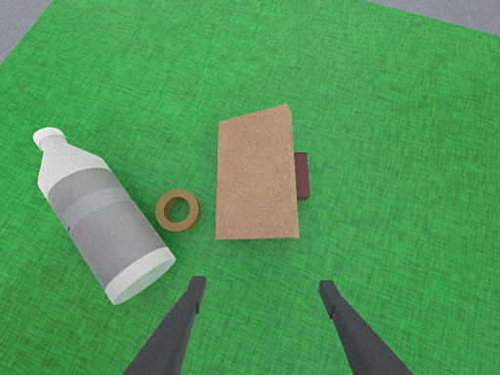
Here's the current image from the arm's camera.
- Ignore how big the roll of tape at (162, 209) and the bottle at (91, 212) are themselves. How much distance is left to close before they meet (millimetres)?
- Approx. 8 mm
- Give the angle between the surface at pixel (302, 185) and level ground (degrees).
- Approx. 0 deg
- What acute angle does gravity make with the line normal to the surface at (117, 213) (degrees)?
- Approx. 44 deg
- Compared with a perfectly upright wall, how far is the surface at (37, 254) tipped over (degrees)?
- Approx. 90 deg
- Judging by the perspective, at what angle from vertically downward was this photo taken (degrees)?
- Approx. 15 deg
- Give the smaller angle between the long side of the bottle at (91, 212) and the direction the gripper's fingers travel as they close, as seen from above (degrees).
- Approx. 47 deg
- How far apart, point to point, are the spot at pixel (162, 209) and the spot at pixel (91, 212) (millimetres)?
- Approx. 72 mm
